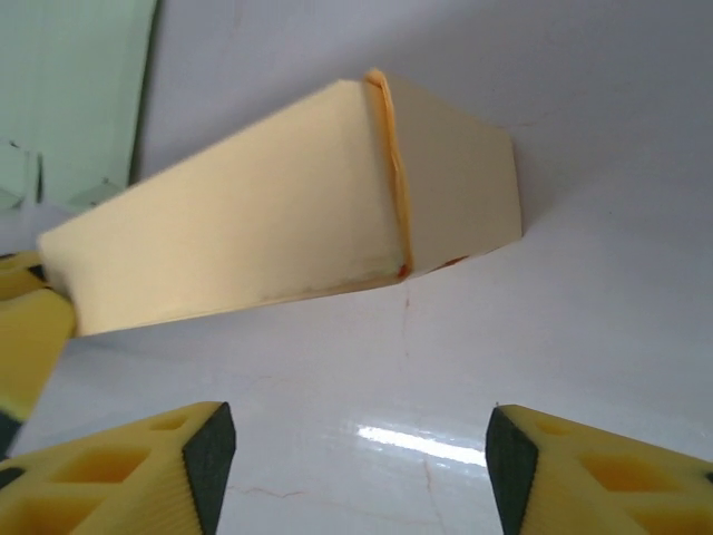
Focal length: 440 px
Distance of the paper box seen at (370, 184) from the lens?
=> ~85 mm.
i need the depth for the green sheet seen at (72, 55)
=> ~351 mm.
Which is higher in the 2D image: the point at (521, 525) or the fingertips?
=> The fingertips.
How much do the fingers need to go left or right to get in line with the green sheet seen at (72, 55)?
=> 232 mm left.
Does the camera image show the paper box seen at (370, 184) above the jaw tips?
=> Yes.
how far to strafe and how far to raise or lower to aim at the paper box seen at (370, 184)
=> 2 mm right, 48 mm up.
